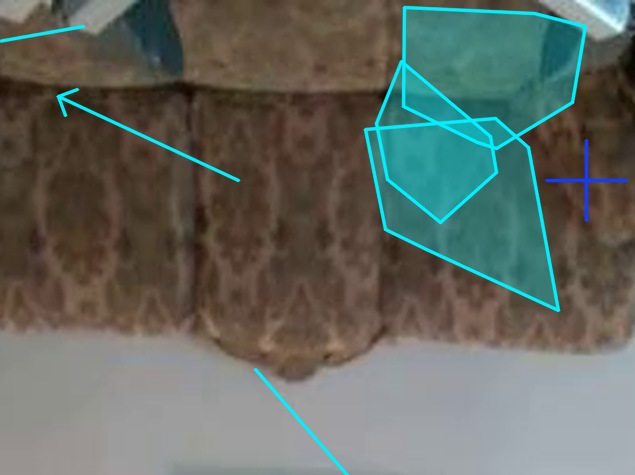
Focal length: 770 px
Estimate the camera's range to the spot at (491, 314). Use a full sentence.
The spot at (491, 314) has a depth from the camera of 2.07 m.
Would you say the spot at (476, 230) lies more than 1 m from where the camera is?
Yep.
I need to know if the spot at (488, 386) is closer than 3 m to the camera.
Yep.
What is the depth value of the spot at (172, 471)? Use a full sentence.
The picture puts the spot at (172, 471) at a depth of 2.40 m.
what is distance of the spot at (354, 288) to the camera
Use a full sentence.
The distance between the lens and the spot at (354, 288) is 2.12 m.
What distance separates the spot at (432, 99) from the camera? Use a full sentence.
The z-distance from the camera to the spot at (432, 99) is 2.02 m.
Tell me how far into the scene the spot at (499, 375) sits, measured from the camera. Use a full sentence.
The estimated depth of the spot at (499, 375) from the camera is 2.32 m.
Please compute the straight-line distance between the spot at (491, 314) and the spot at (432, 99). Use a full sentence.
The estimated distance from the spot at (432, 99) to the spot at (491, 314) is 0.47 m.
